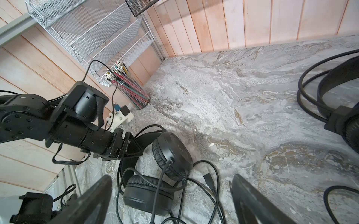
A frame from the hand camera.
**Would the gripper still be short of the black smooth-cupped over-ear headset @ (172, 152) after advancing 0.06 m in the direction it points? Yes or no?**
yes

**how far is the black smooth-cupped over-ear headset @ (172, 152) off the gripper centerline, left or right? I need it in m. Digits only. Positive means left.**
-0.007

